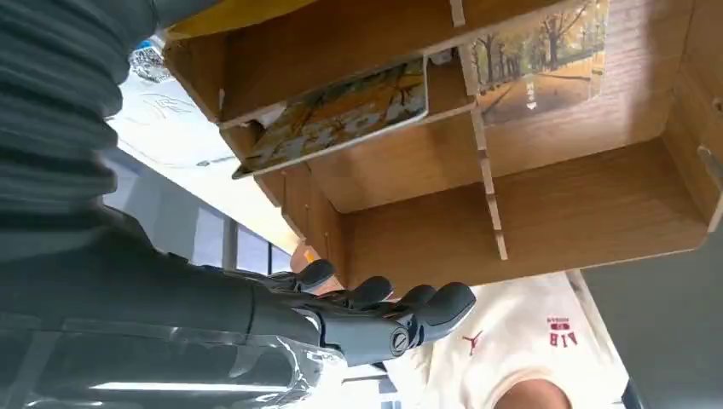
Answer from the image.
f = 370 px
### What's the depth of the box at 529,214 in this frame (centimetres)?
23.6 cm

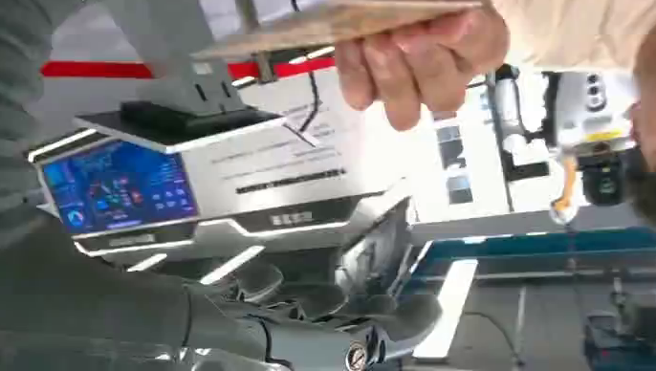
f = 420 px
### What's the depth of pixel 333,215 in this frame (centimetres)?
494.7 cm

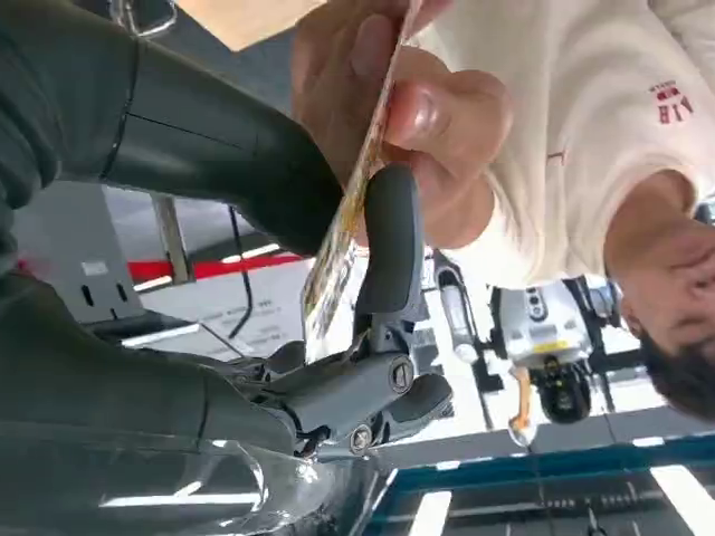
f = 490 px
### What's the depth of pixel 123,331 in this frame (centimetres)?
104.3 cm

